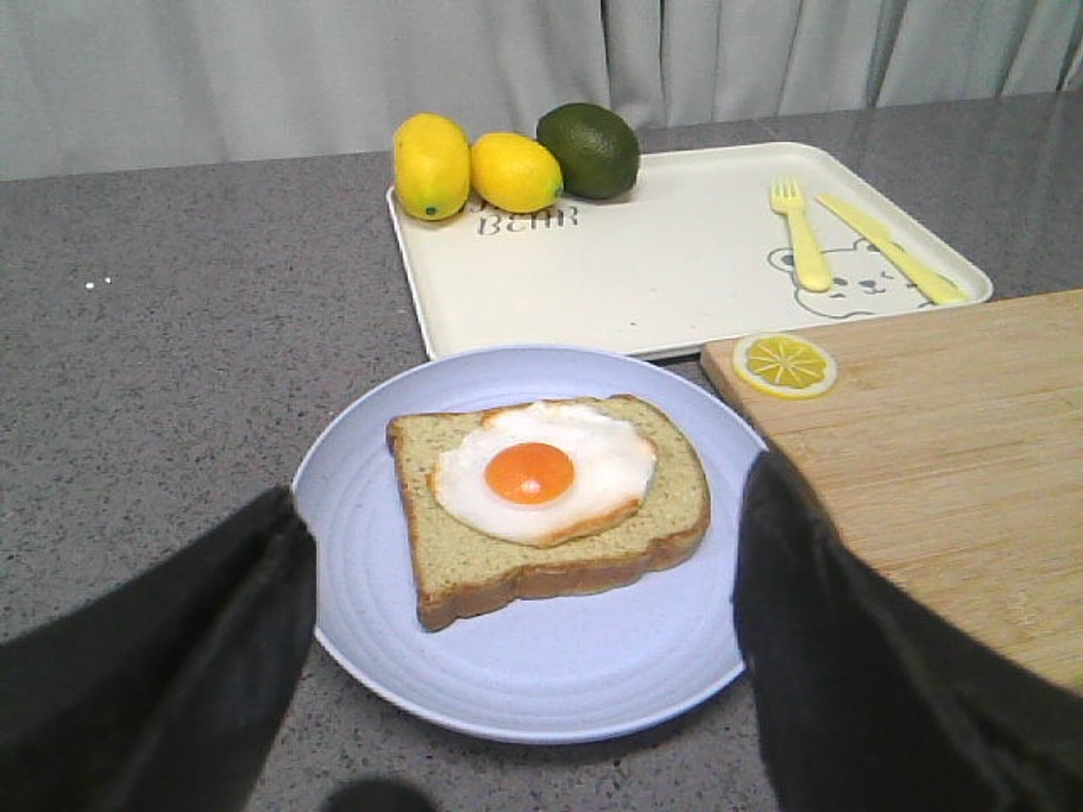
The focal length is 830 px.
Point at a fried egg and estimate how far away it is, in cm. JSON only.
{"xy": [547, 474], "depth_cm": 37.1}
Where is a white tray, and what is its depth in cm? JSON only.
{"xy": [667, 269], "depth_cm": 57.9}
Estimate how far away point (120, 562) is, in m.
0.37
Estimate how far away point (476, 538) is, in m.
0.36
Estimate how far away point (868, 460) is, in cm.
41.1
